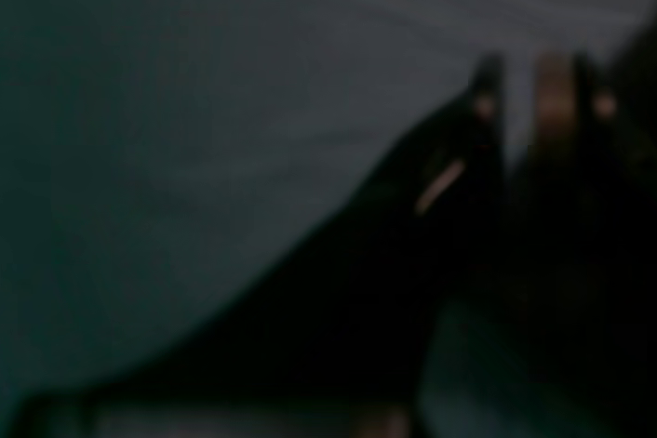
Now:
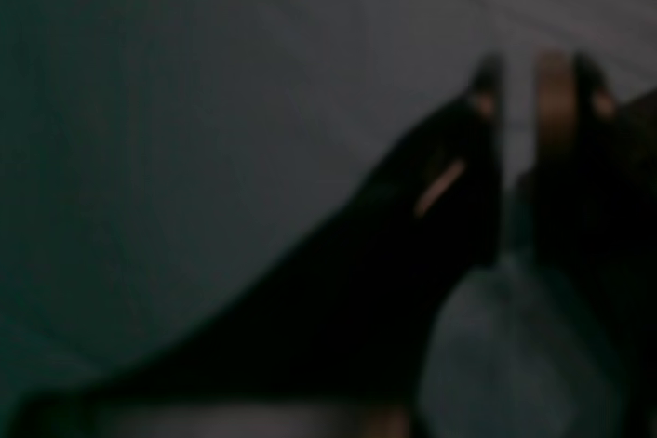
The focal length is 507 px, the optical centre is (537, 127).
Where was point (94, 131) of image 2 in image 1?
out of view
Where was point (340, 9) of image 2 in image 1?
[100, 9]
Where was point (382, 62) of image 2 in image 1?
[160, 71]
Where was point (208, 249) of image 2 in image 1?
out of view
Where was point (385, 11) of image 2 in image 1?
[160, 8]
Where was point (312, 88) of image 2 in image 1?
[71, 110]
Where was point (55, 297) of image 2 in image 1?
out of view
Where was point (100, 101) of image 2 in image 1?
out of view
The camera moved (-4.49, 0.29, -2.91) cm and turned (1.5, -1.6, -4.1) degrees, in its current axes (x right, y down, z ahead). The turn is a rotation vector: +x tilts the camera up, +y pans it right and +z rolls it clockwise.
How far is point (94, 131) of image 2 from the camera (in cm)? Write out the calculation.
Same point in image 1: out of view, so can't triangulate
Estimated depth ≈ 15.3 cm
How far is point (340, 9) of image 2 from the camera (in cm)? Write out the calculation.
Same point in image 1: (100, 9)
Lens distortion: small
Without the rotation = (100, 9) rotated by (-1.5, 1.6, 4.1) degrees = (135, -4)
Disparity in x = 135 − 340 = -205 px
Pixels from centre = 135 − 537 = -402 px
Depth = (focal length × move right − pixels from centre × move ahead) ÷ disparity = (507 × (-4.49) − (-402) × (-2.91)) ÷ (-205) = (-2276.43 − 1169.82) ÷ (-205) = -3446.25 ÷ (-205) = 16.8 cm
